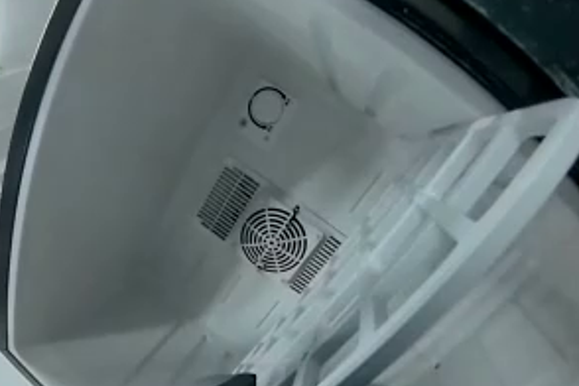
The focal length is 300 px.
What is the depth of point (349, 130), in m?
0.30
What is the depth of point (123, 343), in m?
0.31
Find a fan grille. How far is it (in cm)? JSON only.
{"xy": [272, 235], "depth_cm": 35.2}
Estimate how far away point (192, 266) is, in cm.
38.6
